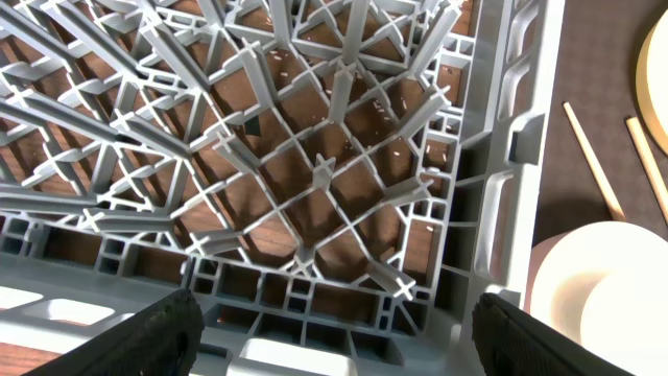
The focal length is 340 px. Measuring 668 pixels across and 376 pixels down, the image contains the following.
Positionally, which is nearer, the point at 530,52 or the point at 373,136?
the point at 530,52

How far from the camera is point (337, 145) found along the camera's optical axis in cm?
26.5

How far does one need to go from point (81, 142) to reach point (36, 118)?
30 millimetres

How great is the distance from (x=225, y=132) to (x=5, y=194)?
128mm

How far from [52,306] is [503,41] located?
1.034 ft

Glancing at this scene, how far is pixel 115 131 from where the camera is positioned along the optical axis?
0.794 feet

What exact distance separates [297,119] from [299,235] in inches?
3.56

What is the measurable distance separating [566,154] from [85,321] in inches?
13.78

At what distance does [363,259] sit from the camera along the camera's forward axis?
25.9cm

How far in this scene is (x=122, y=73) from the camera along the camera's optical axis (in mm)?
247

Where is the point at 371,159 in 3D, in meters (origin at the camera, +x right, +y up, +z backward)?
(0.027, 0.023, -0.267)

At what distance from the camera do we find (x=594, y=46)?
291 mm

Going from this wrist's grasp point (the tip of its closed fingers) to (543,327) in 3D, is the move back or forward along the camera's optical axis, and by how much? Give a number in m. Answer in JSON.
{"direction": "back", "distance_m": 0.023}

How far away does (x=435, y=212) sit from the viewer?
0.867 feet

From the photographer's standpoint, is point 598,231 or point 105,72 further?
point 105,72

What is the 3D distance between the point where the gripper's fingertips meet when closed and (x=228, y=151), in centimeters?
11.0

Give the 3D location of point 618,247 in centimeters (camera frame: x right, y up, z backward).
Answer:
(18.5, -3.8, -22.0)

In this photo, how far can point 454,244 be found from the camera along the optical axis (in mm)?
247

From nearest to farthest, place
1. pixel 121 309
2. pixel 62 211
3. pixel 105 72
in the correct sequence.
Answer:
pixel 121 309 → pixel 62 211 → pixel 105 72

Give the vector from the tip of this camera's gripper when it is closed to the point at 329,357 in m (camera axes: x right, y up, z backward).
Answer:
(-0.003, -0.061, -0.094)

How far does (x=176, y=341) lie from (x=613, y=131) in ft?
1.14

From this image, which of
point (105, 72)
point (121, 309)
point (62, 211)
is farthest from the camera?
point (105, 72)

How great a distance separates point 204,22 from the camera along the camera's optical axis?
0.26 metres

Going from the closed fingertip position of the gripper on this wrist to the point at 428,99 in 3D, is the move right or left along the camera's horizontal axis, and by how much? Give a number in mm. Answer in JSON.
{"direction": "right", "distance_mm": 51}

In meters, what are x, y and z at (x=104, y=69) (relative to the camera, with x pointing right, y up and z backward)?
(-0.182, 0.093, -0.263)

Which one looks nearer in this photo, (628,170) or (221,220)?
(221,220)

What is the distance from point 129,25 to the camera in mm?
261
